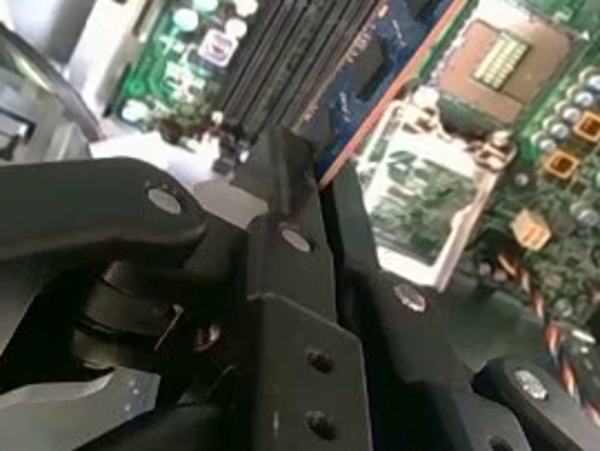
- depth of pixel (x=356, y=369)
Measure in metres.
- 0.093 metres.
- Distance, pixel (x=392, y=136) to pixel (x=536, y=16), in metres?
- 0.067 metres.
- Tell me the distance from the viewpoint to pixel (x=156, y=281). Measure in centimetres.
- 10.5 centimetres.
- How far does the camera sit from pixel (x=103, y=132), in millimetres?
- 306 millimetres.
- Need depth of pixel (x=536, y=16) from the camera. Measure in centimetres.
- 31.7 centimetres.
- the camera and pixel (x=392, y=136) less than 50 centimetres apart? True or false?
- True.
